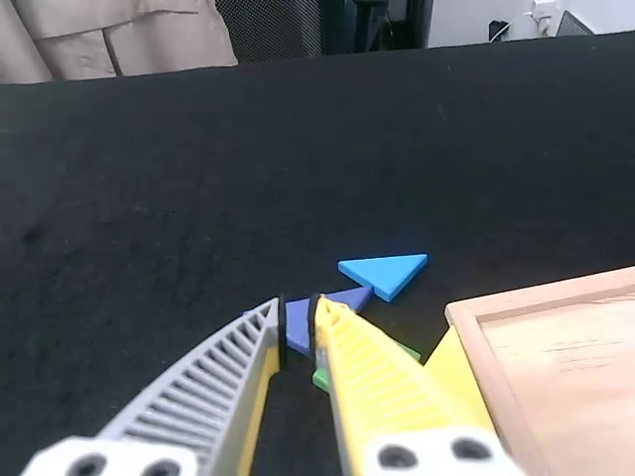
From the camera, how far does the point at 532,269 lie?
0.234m

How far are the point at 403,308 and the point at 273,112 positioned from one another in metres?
0.199

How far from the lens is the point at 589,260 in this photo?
9.23 inches

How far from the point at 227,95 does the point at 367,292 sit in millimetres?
229

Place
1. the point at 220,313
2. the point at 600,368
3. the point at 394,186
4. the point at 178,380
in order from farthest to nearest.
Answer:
the point at 394,186 > the point at 220,313 > the point at 600,368 > the point at 178,380

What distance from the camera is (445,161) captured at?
0.298 m

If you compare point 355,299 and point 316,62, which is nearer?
point 355,299

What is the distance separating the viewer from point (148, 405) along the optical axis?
0.084 meters

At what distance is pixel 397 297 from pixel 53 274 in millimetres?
196

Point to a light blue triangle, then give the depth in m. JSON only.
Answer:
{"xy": [386, 273], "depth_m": 0.234}

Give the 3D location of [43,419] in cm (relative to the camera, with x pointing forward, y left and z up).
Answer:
(20.5, 11.9, -8.5)

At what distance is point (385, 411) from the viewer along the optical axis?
88mm

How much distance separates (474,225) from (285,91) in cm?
19.7

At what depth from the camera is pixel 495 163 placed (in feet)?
0.957

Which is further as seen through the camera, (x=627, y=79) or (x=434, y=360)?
(x=627, y=79)

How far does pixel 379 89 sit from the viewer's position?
36.3 cm

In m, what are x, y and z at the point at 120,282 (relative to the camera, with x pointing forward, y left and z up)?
(0.254, 0.104, -0.028)

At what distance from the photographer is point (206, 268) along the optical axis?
255 millimetres
